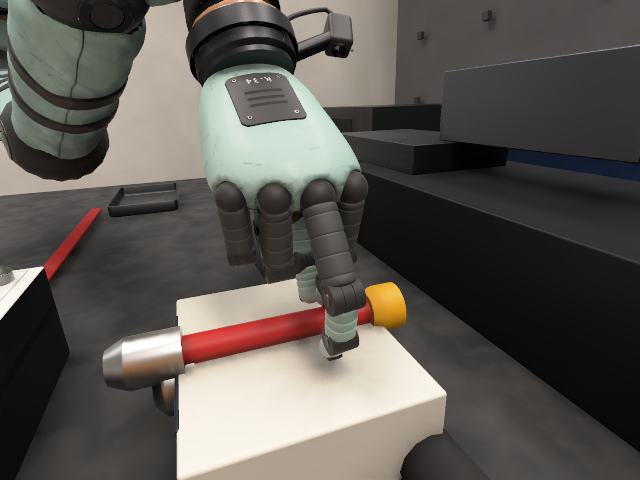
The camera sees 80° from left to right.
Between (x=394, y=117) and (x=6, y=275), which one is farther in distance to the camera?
(x=394, y=117)

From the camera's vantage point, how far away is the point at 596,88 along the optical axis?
1.072ft

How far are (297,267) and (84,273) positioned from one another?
0.428m

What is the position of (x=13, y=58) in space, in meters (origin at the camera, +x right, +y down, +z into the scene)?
(-0.219, -0.130, 0.270)

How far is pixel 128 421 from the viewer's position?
0.907 feet

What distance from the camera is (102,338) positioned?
1.242 feet

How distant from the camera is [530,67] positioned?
1.259ft

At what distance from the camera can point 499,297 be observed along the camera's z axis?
0.333 meters

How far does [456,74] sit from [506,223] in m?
0.263

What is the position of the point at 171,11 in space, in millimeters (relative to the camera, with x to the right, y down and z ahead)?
(-839, -1292, 2139)

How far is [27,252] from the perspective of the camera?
0.619 metres

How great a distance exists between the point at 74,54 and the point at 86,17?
35 millimetres

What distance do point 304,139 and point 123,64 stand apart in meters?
0.176

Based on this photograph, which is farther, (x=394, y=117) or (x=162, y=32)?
(x=162, y=32)

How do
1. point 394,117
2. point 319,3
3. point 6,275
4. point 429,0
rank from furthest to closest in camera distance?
point 319,3, point 429,0, point 394,117, point 6,275

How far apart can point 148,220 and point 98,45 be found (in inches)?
23.05

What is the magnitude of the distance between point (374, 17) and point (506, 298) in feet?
8.841

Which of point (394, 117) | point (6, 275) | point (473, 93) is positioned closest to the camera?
point (6, 275)

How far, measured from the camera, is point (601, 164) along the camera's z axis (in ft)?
1.943

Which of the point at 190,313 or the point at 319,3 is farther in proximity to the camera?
the point at 319,3

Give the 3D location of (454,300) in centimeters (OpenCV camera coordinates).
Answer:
(14.0, 6.3, 39.3)

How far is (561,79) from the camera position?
0.355 m

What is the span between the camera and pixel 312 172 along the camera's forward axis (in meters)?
0.175
